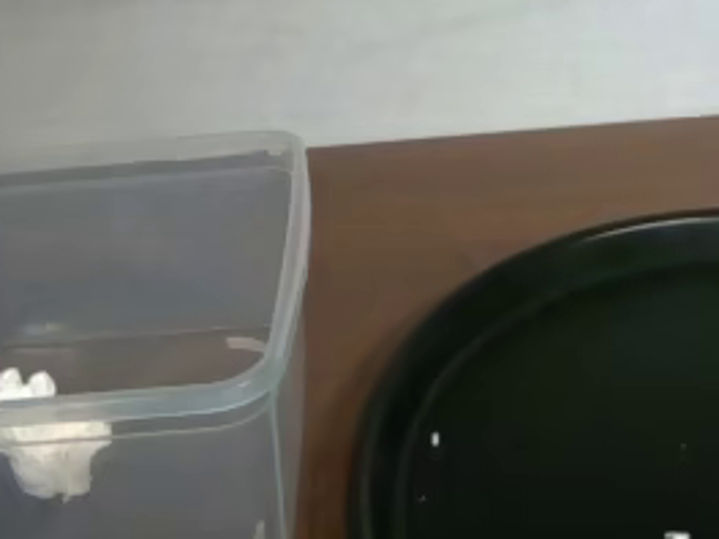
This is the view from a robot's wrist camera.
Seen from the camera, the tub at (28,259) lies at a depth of 418mm.
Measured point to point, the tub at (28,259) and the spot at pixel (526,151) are 333mm apart.
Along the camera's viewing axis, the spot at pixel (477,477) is 338mm out.
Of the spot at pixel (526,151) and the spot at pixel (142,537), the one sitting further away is the spot at pixel (526,151).
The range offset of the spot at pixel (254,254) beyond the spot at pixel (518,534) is 101mm.
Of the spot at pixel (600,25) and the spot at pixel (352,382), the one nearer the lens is the spot at pixel (352,382).
